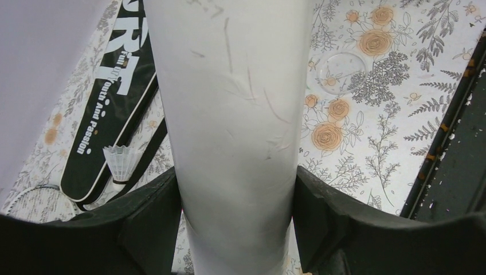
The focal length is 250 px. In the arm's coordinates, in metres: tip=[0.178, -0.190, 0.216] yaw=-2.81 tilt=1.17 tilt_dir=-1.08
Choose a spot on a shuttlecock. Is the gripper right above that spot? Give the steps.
Shuttlecock: at (122, 157)
Where the gripper would land: (240, 171)
Offset right in the picture ~ -0.293 m
Offset up in the picture ~ 0.062 m
Picture right, in the arm's axes = (cos(yaw), sin(yaw)) = (cos(-2.81), sin(-2.81)) = (-0.946, -0.326)
Picture up, in the arm's axes = (-sin(yaw), cos(yaw)) = (0.326, -0.946)
Move = offset right * picture right + offset up * picture up = -0.293 * (-0.946, -0.326) + 0.062 * (0.326, -0.946) = (0.297, 0.037) m
Goal = tip + move = (0.178, -0.190) + (0.297, 0.037) = (0.475, -0.153) m
Length of the move = sqrt(0.297**2 + 0.037**2) = 0.299 m
Lined up (within 0.02 m)? 0.299 >= 0.02, so no
